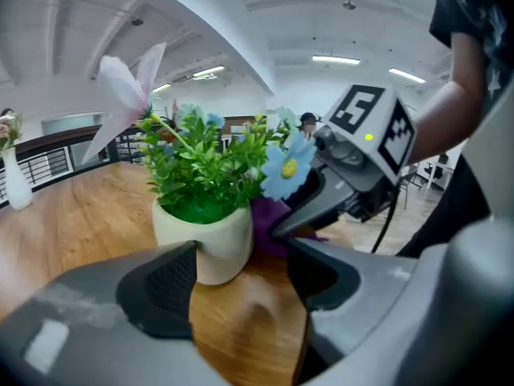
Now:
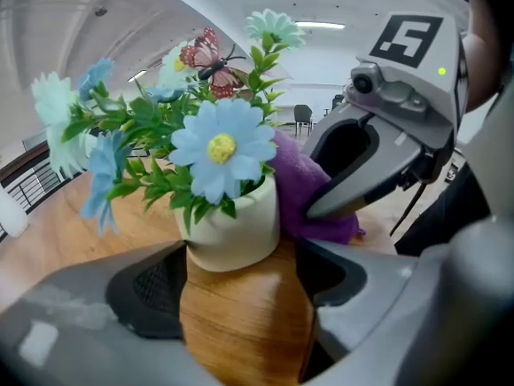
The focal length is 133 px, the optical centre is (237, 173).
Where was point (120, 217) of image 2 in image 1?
[117, 218]
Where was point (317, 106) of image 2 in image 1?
hidden
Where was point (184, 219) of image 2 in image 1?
moved
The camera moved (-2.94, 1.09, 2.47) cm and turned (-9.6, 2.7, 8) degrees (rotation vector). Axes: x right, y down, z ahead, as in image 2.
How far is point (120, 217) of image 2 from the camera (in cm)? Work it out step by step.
Same point in image 1: (117, 218)
Lens distortion: too large to triangulate
Depth ≈ 18.4 cm
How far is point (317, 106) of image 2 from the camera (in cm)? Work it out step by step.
Same point in image 1: hidden, so can't triangulate
Depth ≈ 374.1 cm
